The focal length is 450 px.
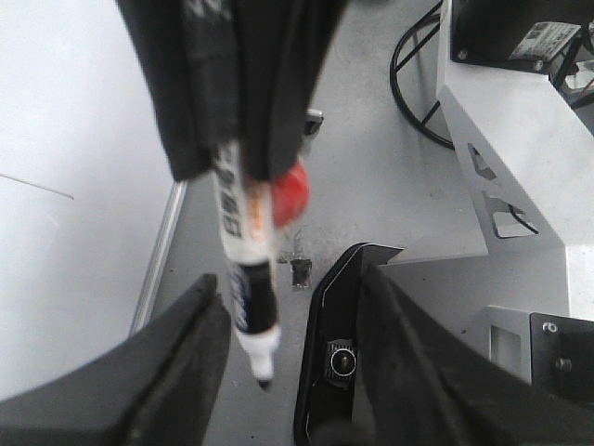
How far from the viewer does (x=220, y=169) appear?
4.57 inches

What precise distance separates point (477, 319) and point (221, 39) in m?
0.565

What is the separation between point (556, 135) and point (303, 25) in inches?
16.95

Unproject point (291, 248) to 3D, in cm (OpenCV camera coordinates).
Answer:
(-1.5, 11.6, 114.3)

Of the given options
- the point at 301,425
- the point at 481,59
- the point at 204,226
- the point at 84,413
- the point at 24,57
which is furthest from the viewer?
the point at 204,226

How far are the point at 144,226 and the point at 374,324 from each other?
13.40 inches

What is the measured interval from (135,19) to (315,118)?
43.83 inches

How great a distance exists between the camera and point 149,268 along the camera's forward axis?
42.0cm

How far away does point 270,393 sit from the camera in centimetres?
101.4

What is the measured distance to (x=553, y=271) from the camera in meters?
0.484

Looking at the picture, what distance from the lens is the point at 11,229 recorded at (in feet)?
1.038

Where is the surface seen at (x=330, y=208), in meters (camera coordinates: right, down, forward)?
(0.087, 0.017, 1.190)

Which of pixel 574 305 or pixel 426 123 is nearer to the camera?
pixel 574 305

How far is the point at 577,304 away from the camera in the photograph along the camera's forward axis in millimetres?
458

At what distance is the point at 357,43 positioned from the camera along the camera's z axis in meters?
1.385

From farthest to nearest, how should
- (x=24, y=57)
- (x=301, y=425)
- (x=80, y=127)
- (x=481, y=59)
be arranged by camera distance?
(x=301, y=425) → (x=481, y=59) → (x=80, y=127) → (x=24, y=57)

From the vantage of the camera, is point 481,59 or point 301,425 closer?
point 481,59

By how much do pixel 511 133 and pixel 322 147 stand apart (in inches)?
32.47

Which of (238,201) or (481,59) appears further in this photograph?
(481,59)

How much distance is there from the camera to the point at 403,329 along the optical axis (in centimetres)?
9.6

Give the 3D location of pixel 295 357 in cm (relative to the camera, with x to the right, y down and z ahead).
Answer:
(-0.5, 35.5, 104.6)

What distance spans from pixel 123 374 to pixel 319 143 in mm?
1195

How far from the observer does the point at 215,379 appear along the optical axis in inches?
4.94
